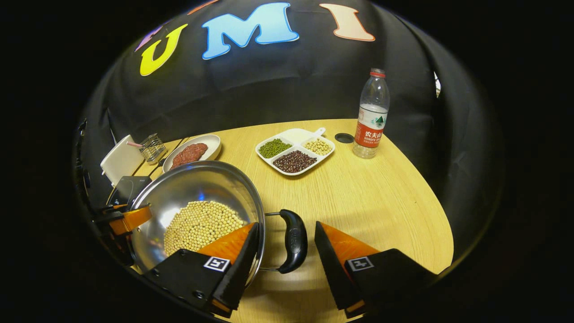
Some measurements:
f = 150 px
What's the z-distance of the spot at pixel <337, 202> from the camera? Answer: 8.8 in
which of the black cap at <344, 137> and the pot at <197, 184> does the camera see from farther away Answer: the black cap
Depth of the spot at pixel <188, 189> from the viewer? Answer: 9.0 in
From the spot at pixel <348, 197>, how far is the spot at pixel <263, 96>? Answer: 18.1 in
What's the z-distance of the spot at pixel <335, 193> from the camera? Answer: 9.4 in
